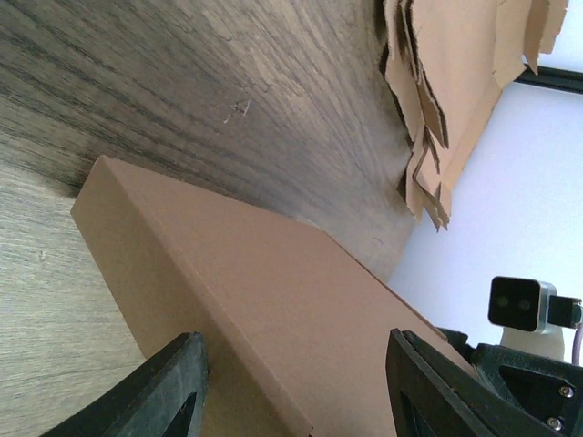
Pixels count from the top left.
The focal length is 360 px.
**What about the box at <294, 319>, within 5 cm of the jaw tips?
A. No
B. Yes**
B

